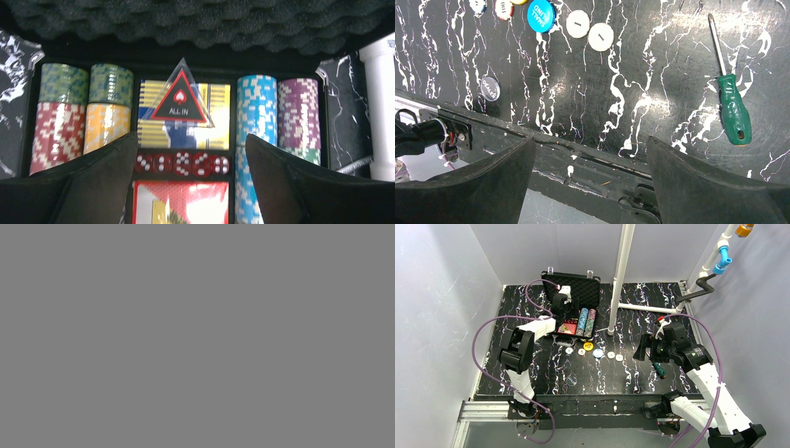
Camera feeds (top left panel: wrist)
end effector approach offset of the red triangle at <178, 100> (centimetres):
4.6
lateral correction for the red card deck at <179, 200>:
left
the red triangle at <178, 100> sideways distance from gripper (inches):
left by 0.5
